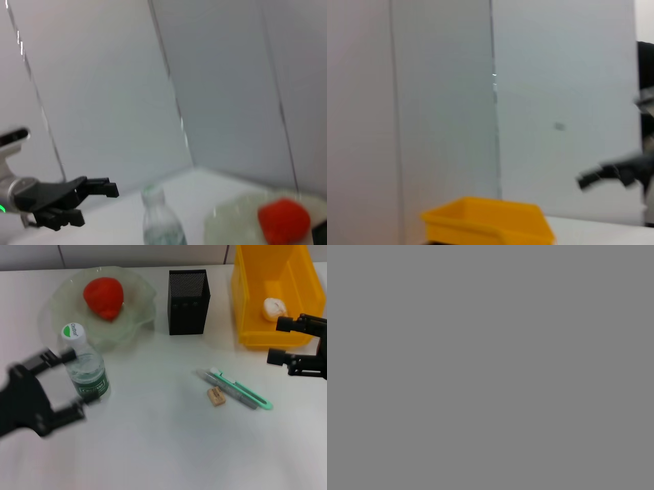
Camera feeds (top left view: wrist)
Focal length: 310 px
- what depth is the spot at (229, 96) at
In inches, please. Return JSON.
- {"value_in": 31.8}
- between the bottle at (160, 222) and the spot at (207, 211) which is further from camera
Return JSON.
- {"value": "spot at (207, 211)"}
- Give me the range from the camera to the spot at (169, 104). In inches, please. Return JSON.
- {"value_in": 40.0}
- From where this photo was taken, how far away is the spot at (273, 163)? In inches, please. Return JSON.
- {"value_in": 29.8}
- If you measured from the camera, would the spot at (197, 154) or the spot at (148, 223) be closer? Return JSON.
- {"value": "spot at (148, 223)"}
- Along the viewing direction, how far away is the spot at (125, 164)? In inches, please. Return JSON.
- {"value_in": 38.0}
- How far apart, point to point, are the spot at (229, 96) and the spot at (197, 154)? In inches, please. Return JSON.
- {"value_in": 11.5}
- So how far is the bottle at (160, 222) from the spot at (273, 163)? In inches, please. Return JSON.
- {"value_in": 16.4}
